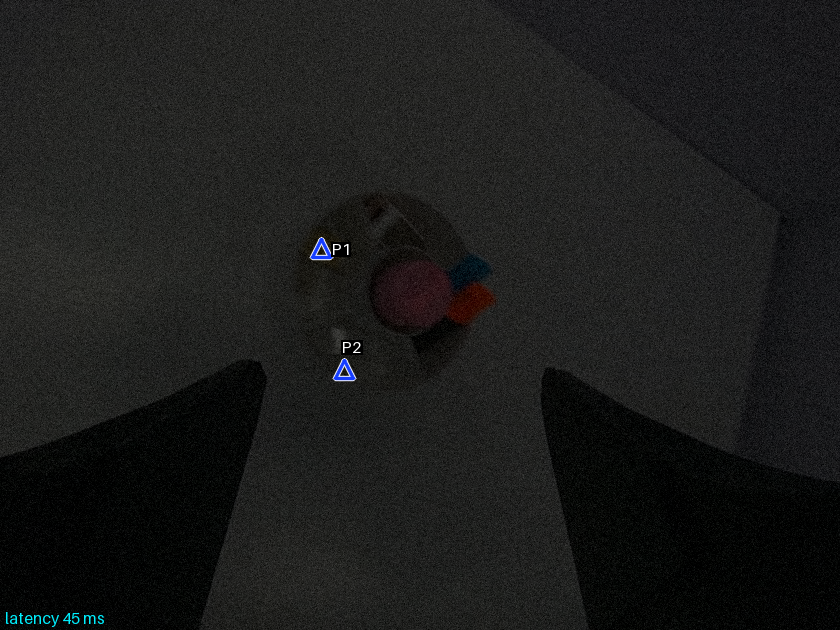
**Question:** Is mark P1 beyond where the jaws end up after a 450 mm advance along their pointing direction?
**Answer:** No.

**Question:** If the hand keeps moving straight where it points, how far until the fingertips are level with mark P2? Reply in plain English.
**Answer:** 154 mm.

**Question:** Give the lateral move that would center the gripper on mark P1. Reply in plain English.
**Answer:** Roughly 71 mm to the left.

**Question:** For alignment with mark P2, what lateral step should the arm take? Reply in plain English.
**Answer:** Probably 57 mm to the left.

